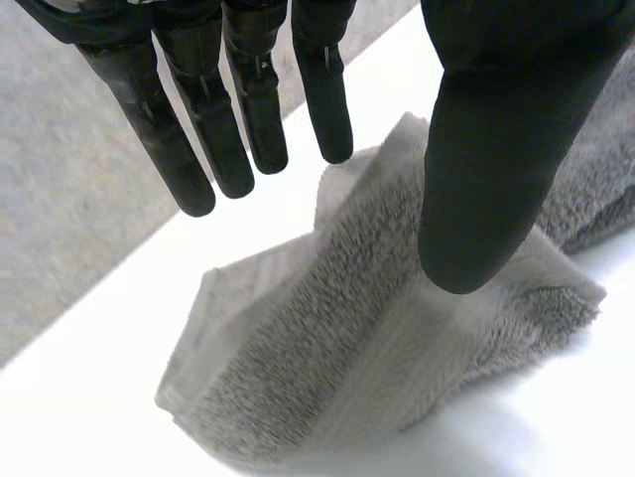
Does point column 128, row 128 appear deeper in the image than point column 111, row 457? yes
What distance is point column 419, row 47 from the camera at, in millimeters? 703
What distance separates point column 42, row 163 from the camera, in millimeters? 547
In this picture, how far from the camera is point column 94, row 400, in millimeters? 423
